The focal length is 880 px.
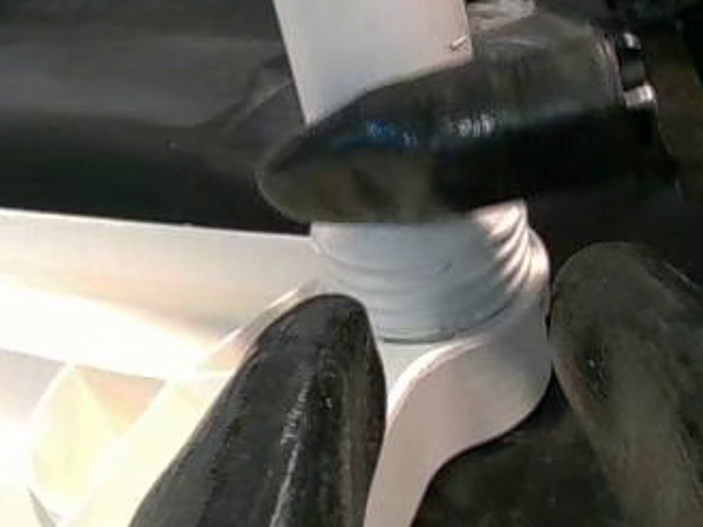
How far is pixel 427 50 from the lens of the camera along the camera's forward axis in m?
0.15

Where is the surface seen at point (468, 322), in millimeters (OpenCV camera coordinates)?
(24, 12, 181)

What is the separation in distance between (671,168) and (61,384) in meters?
0.14

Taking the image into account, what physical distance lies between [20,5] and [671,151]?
1.413 ft

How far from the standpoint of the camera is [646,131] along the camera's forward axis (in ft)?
0.46

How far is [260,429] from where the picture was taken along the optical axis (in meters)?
0.07

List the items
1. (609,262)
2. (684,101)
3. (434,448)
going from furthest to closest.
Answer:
(434,448)
(684,101)
(609,262)

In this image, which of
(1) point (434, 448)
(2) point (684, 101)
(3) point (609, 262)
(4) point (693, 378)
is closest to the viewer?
(4) point (693, 378)

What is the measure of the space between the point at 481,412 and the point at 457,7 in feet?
0.30

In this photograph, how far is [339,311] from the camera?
89 millimetres

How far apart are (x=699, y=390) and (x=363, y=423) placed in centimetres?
3.2

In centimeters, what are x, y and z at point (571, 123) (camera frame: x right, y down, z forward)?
(3.6, -2.3, 14.1)

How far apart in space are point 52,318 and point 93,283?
0.55 inches

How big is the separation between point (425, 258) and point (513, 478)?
0.06 meters

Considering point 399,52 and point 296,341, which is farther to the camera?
point 399,52

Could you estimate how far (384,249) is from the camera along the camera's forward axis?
6.81 inches

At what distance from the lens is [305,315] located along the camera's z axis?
0.293 feet

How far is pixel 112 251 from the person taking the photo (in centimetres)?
23.9

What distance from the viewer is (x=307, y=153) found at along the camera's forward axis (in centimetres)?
16.0

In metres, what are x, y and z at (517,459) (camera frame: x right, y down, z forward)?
(0.038, 0.045, 0.200)

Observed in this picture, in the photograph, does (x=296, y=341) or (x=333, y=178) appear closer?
(x=296, y=341)

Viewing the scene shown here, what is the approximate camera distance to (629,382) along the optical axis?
8.0 cm

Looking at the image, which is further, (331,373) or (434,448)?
(434,448)
